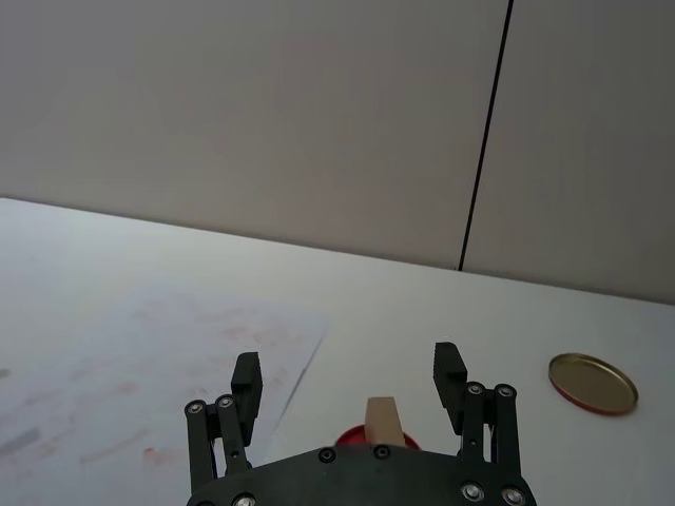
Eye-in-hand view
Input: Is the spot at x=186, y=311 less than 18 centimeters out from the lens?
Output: no
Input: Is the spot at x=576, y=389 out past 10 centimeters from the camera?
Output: yes
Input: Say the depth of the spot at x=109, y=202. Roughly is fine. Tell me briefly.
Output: The distance between the lens and the spot at x=109, y=202 is 61 centimeters.
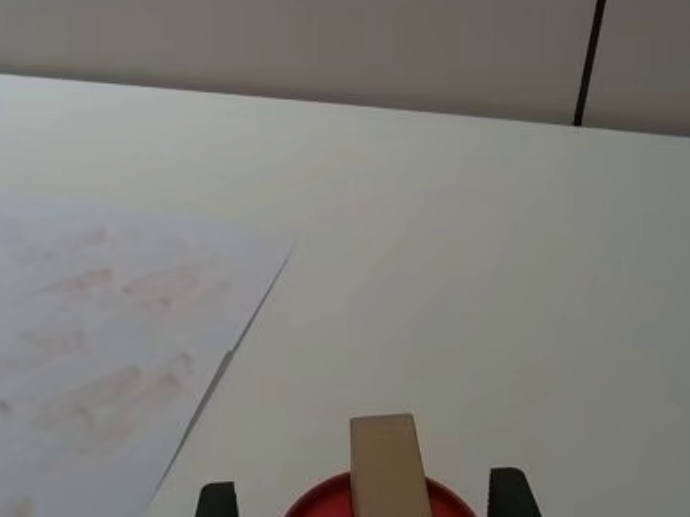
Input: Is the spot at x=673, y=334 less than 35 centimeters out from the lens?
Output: yes
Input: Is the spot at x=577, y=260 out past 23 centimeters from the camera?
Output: yes
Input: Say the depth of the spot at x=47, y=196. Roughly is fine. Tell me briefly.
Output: The distance between the lens and the spot at x=47, y=196 is 37 centimeters.
